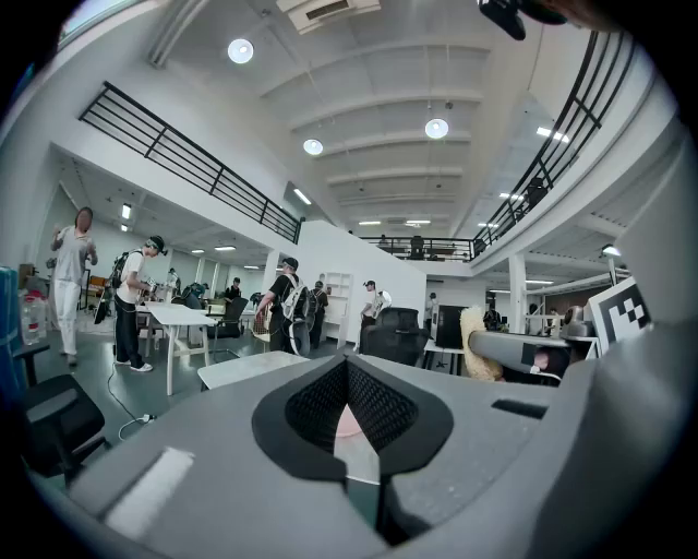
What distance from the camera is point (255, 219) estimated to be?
3.68 meters

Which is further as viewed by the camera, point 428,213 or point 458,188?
point 428,213

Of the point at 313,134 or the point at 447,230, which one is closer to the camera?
the point at 313,134

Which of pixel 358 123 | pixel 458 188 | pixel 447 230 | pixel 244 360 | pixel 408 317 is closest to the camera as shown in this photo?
pixel 244 360

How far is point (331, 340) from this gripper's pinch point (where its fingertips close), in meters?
4.59

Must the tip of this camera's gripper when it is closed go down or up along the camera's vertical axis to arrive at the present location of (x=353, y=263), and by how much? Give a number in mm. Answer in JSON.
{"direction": "up", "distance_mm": 347}

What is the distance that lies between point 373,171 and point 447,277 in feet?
14.53

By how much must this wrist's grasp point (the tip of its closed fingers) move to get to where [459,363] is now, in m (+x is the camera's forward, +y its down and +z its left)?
(1.413, 0.950, -1.272)

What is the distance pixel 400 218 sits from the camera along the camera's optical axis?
6.68 metres

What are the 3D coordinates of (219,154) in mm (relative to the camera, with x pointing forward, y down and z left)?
(2476, -2537, 2675)

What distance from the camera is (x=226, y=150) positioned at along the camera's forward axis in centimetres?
258.0

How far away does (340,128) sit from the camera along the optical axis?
3.80 meters

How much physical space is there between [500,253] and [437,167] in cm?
350.6

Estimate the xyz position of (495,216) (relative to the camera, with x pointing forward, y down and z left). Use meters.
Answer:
(3.324, -1.530, -3.913)

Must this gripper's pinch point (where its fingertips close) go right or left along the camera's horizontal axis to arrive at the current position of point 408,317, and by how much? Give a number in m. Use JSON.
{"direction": "right", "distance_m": 0.418}

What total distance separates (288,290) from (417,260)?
447.3 centimetres

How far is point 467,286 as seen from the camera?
4688 mm

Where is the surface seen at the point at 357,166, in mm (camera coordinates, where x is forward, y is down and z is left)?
(5139, -3784, -359)

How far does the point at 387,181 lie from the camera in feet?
17.97

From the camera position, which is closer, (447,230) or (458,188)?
(458,188)

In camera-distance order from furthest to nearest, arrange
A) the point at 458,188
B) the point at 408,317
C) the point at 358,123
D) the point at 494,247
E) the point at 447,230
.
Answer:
the point at 447,230 > the point at 458,188 > the point at 358,123 > the point at 494,247 > the point at 408,317

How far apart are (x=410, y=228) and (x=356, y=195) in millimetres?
2654

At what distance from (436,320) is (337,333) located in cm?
293.9

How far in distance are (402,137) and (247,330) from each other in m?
7.00

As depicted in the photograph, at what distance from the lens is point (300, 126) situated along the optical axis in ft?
12.16

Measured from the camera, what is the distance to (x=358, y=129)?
381.2cm

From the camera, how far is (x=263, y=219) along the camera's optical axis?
394.5 cm
